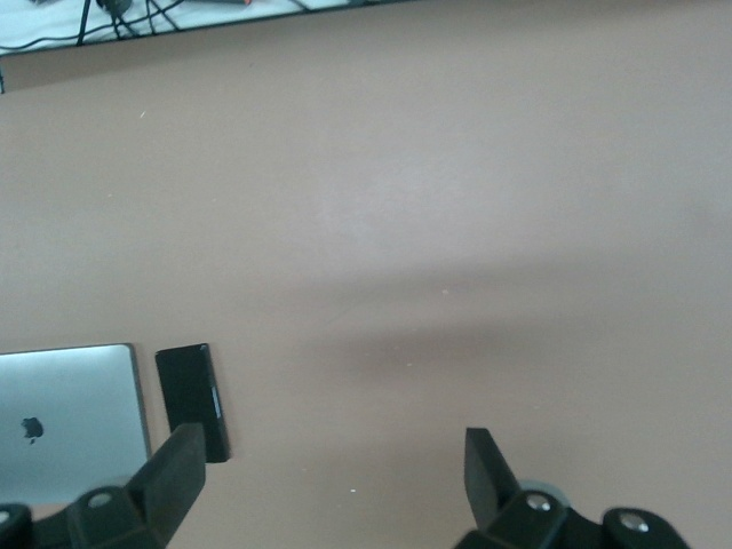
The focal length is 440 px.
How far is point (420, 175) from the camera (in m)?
0.526
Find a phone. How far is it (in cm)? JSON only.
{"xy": [184, 366], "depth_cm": 57.0}
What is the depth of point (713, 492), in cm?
52.8
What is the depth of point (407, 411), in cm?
55.3
